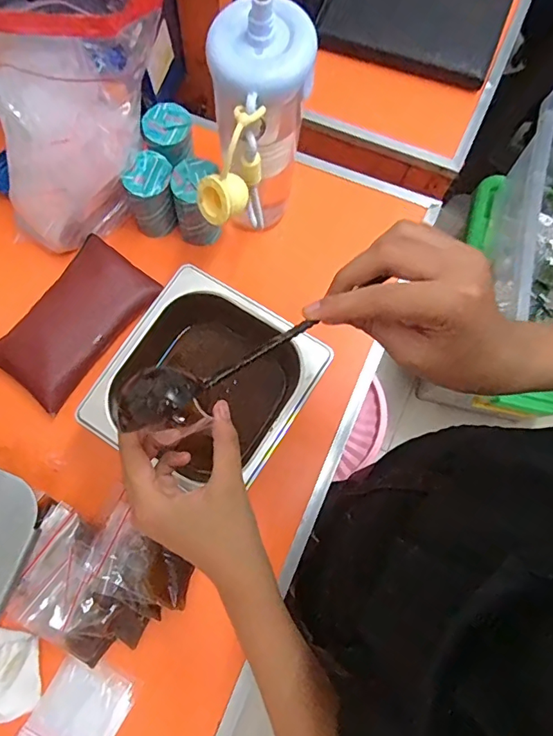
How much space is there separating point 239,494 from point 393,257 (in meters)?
0.163

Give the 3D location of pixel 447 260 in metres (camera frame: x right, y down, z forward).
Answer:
(0.085, -0.053, 0.263)

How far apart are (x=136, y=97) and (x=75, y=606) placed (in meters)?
0.486

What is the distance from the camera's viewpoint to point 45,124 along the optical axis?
0.437m

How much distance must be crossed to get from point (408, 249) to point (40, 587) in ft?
1.295

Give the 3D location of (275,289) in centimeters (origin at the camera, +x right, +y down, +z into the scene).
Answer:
(-0.4, -8.9, 58.6)

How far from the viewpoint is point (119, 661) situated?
429mm

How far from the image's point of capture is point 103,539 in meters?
0.438

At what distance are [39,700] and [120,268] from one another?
0.439 m

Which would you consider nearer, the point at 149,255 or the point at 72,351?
the point at 72,351

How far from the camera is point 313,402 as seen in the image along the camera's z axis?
0.657 metres

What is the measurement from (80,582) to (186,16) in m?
0.585

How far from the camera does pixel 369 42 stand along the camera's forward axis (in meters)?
0.630

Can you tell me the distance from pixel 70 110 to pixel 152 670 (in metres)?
0.530

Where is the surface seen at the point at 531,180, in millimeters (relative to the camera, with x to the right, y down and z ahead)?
(528, -386, 1123)

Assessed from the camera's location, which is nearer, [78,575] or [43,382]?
[78,575]

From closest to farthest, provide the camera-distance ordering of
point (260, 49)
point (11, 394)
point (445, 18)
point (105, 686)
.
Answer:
point (260, 49) < point (105, 686) < point (11, 394) < point (445, 18)

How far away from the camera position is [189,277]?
0.441 meters

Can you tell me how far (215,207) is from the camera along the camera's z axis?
1.387 ft

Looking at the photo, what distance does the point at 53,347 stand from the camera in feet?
1.622

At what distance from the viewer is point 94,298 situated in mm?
511

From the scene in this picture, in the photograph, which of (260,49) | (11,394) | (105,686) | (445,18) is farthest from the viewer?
(445,18)

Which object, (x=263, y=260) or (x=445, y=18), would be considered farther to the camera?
(x=445, y=18)
